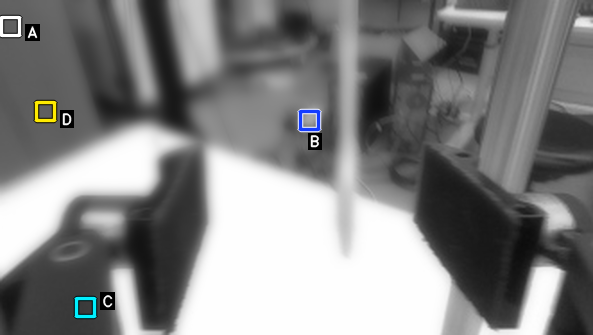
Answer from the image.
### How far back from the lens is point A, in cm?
Roughly 152.4 cm.

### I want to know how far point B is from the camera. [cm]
Roughly 190.3 cm.

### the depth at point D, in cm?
Roughly 173.7 cm.

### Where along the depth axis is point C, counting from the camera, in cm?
Roughly 4.9 cm.

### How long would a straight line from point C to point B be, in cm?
Roughly 187.3 cm.

